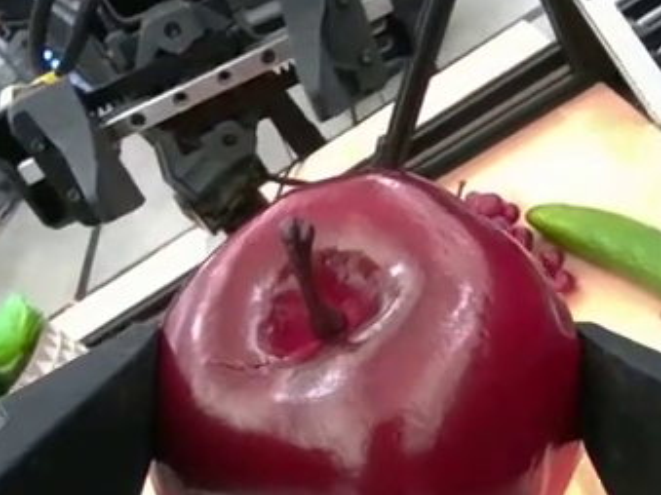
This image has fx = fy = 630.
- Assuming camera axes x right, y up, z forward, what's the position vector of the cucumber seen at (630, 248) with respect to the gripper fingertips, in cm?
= [19.7, 1.6, 29.6]
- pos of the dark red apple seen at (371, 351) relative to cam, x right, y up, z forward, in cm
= [0.8, -1.4, 8.5]
